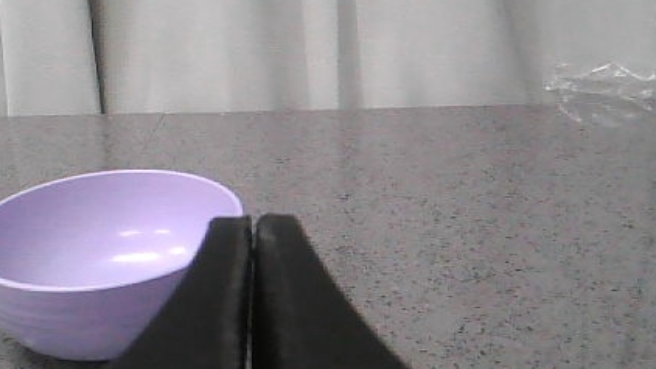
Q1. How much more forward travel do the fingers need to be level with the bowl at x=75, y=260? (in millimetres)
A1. 253

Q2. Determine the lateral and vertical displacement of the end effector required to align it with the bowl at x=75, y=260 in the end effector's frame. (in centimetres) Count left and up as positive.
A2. (+9.4, -17.1)

